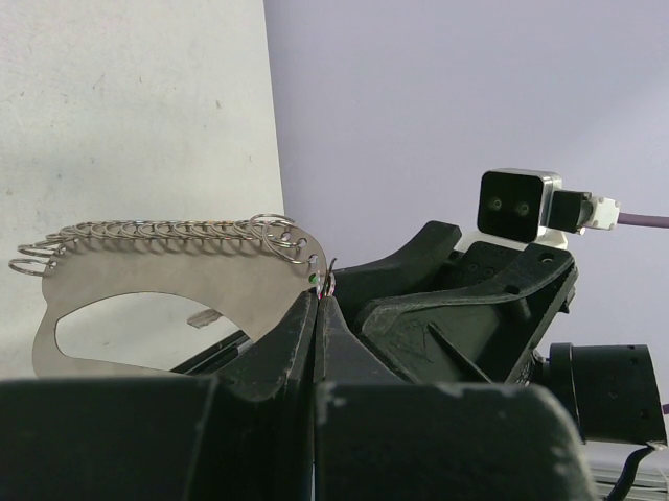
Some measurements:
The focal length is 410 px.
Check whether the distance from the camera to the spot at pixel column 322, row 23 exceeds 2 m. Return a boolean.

false

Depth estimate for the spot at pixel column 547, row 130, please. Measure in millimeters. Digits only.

651

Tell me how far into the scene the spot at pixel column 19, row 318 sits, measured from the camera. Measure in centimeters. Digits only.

30.1

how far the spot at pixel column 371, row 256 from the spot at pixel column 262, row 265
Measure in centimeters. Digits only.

59.9

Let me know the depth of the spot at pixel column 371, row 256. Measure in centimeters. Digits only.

76.4

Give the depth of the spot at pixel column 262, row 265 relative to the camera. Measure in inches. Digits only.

6.8

